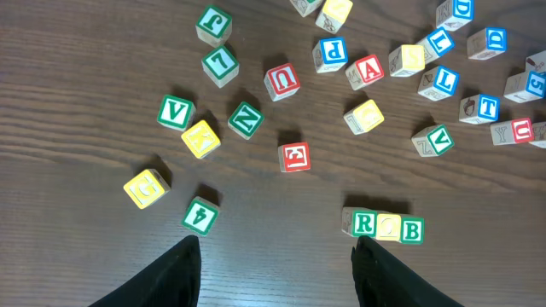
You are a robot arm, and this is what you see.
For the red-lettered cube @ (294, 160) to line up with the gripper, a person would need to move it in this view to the left.
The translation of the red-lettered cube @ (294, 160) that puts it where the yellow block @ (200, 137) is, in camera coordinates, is 0.10 m left, 0.02 m up and 0.02 m back.
